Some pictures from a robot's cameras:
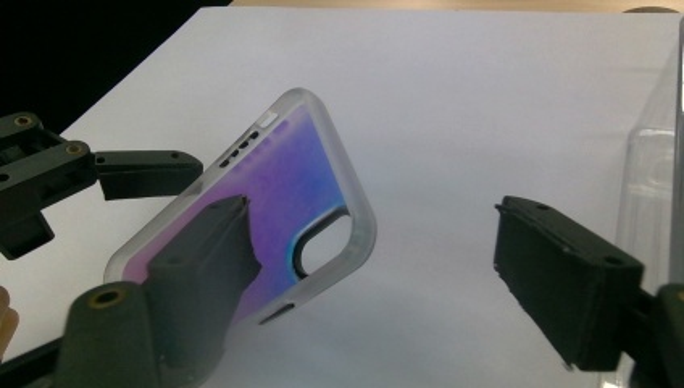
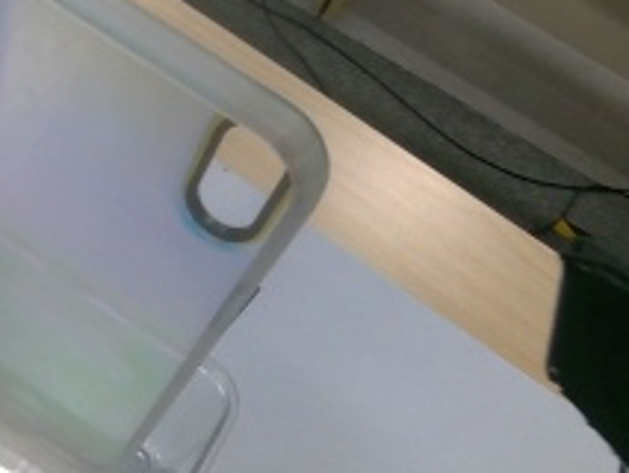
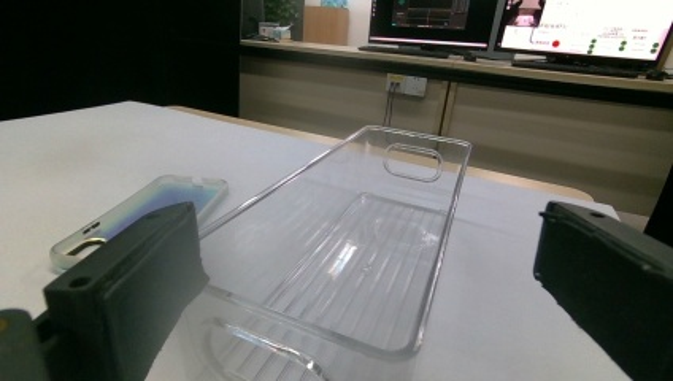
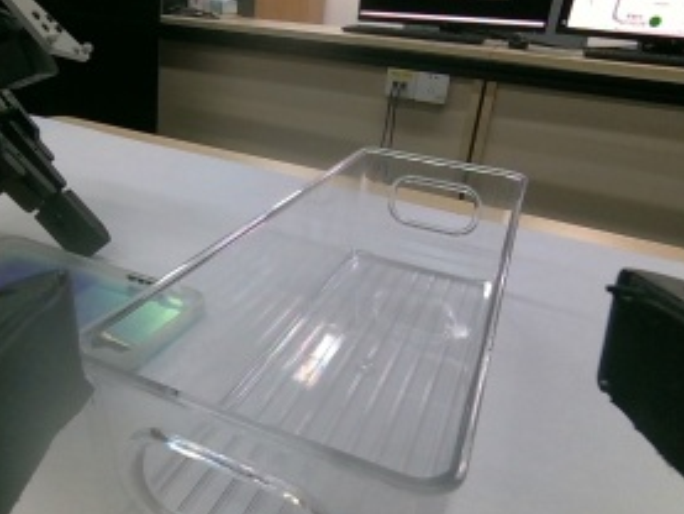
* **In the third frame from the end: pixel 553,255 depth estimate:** 37.9 centimeters.
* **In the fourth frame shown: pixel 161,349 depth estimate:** 16.7 centimeters.
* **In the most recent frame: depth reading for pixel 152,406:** 12.1 centimeters.
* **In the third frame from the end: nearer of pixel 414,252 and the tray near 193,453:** The tray near 193,453.
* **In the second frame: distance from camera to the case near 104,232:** 13.3 centimeters.
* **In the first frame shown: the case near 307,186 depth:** 12.0 centimeters.
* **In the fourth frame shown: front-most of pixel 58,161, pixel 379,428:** Pixel 379,428.
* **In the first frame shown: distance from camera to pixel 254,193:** 13.5 centimeters.
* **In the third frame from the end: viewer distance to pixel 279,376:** 24.2 centimeters.
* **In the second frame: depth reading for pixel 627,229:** 165.4 centimeters.
